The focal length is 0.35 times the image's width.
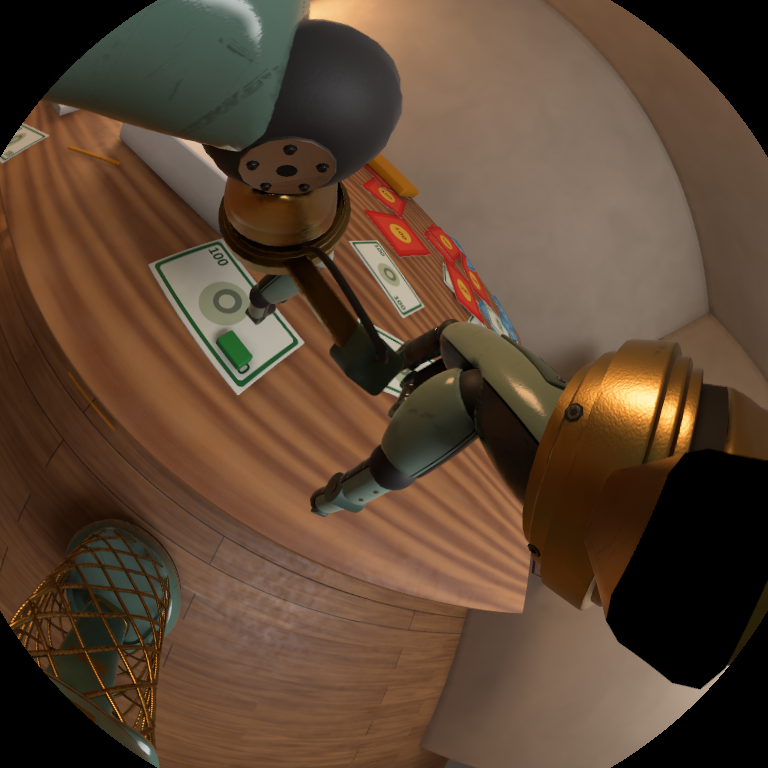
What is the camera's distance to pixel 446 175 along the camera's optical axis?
138.0 centimetres

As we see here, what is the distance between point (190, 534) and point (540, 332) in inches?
99.90

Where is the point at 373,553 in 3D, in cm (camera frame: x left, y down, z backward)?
(1.4, 22.9, -31.4)

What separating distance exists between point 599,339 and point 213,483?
2575mm

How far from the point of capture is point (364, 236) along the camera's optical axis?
2.006 ft

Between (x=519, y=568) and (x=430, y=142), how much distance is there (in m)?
2.21

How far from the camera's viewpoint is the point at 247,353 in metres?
0.28

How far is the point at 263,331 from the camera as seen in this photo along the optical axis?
325mm

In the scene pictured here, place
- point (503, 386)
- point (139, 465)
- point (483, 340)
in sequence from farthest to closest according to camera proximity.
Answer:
point (139, 465) > point (483, 340) > point (503, 386)

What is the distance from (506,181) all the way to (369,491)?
1.98 m

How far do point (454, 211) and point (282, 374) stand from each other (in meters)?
1.80

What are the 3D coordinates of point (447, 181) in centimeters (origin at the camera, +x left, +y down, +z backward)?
(-42.5, -135.6, -140.9)

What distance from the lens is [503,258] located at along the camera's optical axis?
1.66 m

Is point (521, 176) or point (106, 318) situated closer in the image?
point (106, 318)

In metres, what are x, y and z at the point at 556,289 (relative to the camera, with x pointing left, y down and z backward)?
(-1.305, -0.715, -1.657)

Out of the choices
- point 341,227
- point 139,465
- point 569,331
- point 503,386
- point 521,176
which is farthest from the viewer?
point 569,331

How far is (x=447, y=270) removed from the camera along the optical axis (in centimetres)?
92.9

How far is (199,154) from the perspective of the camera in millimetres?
223

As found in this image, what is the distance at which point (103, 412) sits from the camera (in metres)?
0.57

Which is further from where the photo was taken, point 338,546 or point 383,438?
point 338,546

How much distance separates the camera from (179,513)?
2.176 feet

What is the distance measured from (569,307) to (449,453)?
225.6 cm

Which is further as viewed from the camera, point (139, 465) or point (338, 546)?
point (139, 465)
